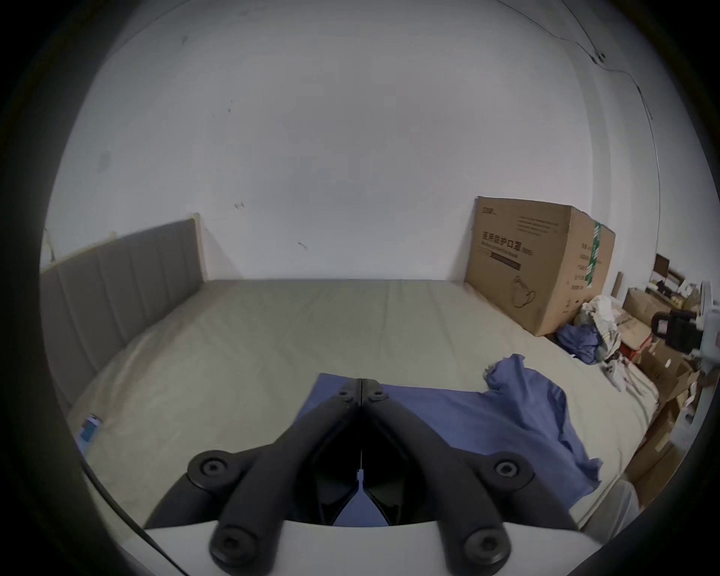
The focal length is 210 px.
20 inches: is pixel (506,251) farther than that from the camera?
yes
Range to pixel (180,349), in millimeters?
About 466 millimeters.
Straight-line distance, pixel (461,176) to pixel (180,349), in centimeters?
Roughly 141 centimeters.
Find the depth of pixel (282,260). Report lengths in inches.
The camera is 41 inches from pixel (282,260).
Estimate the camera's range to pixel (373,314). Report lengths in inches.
That's 29 inches.
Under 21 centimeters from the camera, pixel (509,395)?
no
